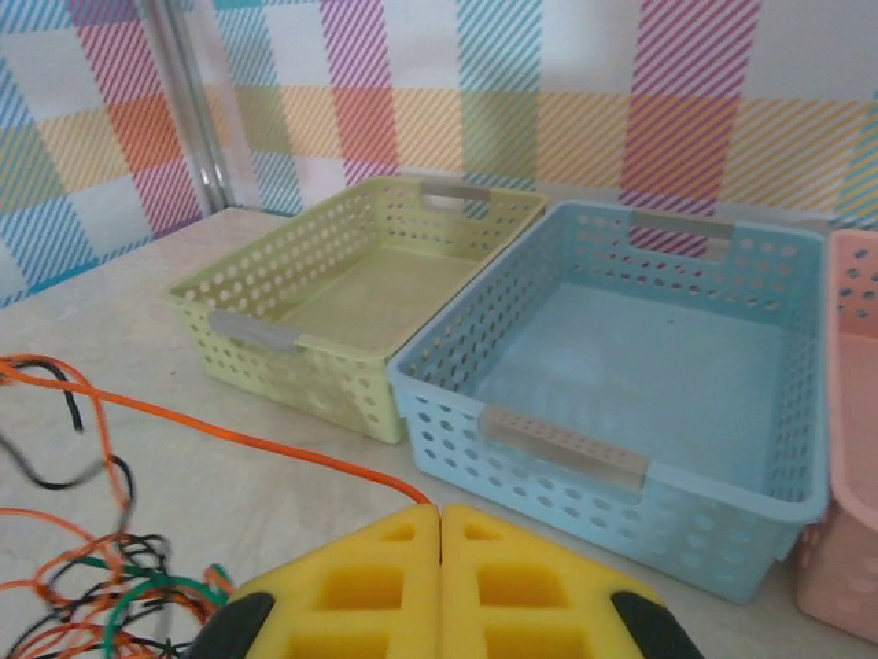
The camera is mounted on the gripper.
Out of the grey dotted grip strip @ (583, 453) and the blue basket @ (620, 391), which is the smaller object in actual size?

grey dotted grip strip

Which way across the photo must the blue basket @ (620, 391) be dragged so that it reaches the perforated yellow-green basket @ (354, 298)? Answer right or left.

left

What is the depth of the grey dotted grip strip relative to the perforated yellow-green basket @ (354, 298), as seen from the camera: closer or farther?

closer

in the photo, does the perforated yellow-green basket @ (354, 298) have to go down or up to get to the grey dotted grip strip?

down

Taking the grey dotted grip strip as reference, does the perforated yellow-green basket @ (354, 298) lie to the right or left of it in the picture?

left

